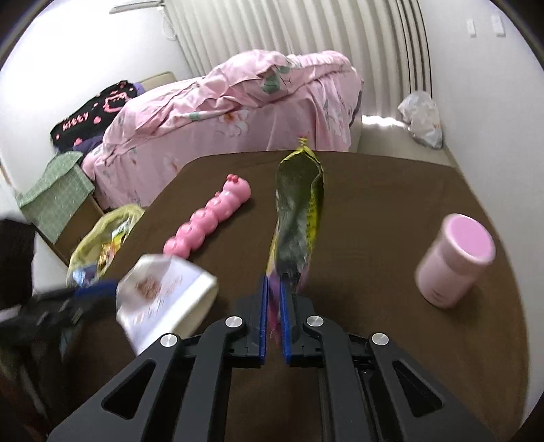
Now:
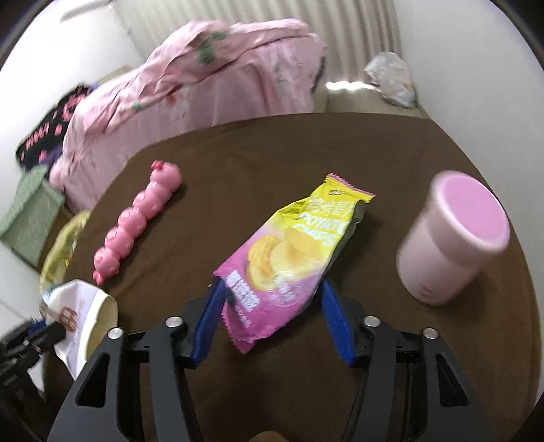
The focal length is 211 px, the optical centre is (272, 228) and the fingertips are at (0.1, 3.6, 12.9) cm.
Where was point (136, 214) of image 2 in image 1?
[210, 215]
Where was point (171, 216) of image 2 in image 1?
[240, 223]
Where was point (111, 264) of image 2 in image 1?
[184, 253]
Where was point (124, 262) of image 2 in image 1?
[193, 254]
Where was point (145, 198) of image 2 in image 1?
[219, 203]
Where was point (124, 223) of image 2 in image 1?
[198, 221]
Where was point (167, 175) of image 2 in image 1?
[241, 188]
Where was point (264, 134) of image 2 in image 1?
[318, 167]
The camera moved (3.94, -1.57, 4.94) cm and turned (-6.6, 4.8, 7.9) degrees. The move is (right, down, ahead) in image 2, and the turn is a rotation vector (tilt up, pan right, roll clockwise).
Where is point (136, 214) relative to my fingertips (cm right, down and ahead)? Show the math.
Match in image 1: (210, 215)
Lens distortion: too large to triangulate
Depth by eye ~ 17.3 cm
Right of the camera ~ -13.2 cm
Down from the camera ~ -1.4 cm
From the fingertips = (right, down, depth) - fingertips = (-13.2, -1.4, 17.3) - (0.1, 3.6, 12.9) = (-13.3, -5.0, 4.4) cm
Between the fingers? no
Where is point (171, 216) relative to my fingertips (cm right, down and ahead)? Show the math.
Match in image 1: (240, 223)
Lens distortion: too large to triangulate
Depth by eye ~ 18.9 cm
Right of the camera ~ -9.8 cm
Down from the camera ~ -1.2 cm
From the fingertips = (right, down, depth) - fingertips = (-9.8, -1.2, 18.9) - (0.1, 3.6, 12.9) = (-9.9, -4.8, 6.0) cm
Between the fingers? no
